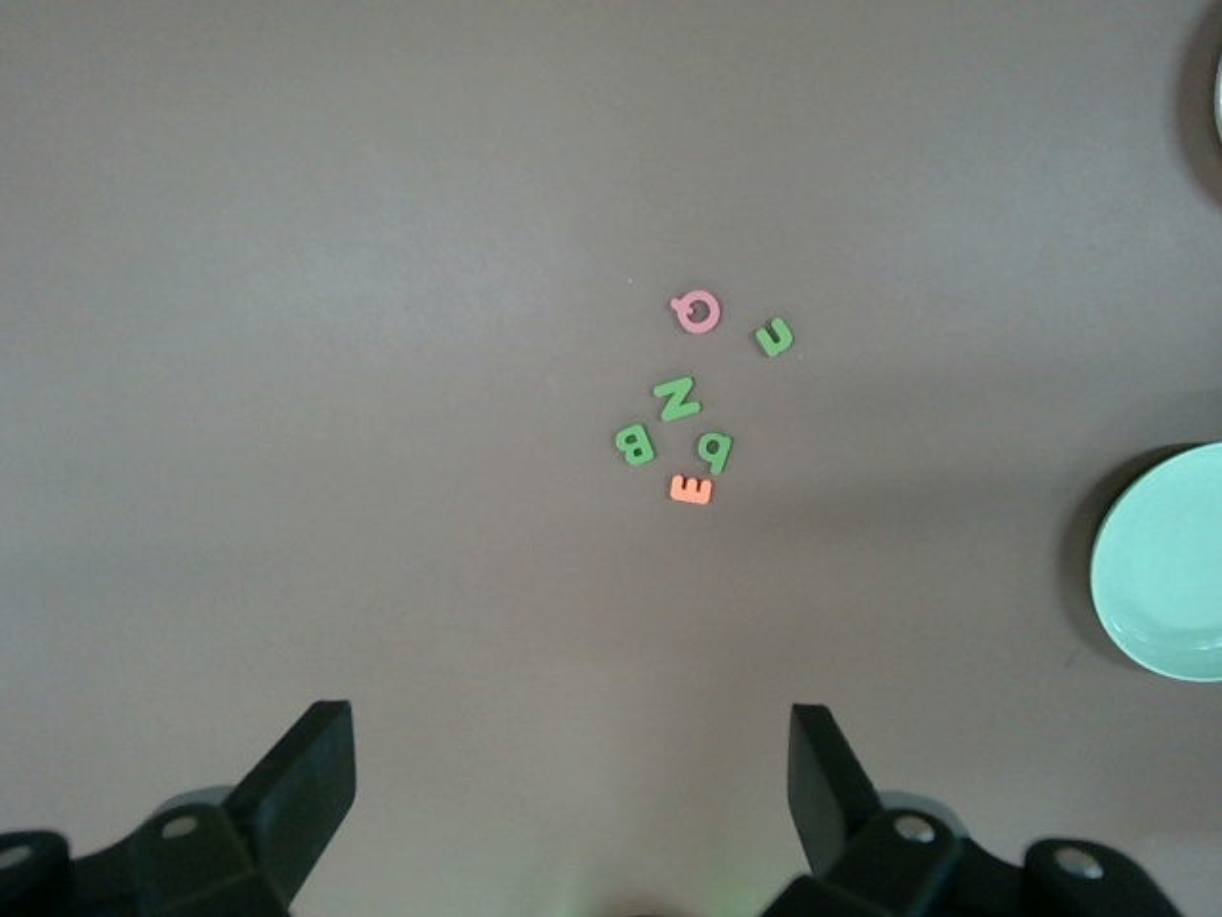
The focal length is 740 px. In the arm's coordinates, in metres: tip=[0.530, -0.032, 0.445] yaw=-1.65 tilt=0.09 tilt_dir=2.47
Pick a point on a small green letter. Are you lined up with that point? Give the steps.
Small green letter: at (634, 444)
Going straight down, the gripper lands at: (632, 454)
Offset right in the image ≈ 0.002 m
Offset up in the image ≈ 0.008 m
Image right, in the arm's axes = (cos(yaw), sin(yaw)) = (cos(-1.65), sin(-1.65)) = (-0.079, -0.997)
Image up, in the arm's axes = (-sin(yaw), cos(yaw)) = (0.997, -0.079)
Move = offset right × image right + offset up × image up = 0.002 × (-0.079, -0.997) + 0.008 × (0.997, -0.079) = (0.008, -0.003) m
New position = tip + move = (0.530, -0.032) + (0.008, -0.003) = (0.538, -0.035) m
Distance to move = √(0.008² + (-0.003)²) = 0.009 m
Lined up (within 0.02 m)? 0.009 < 0.02, so yes
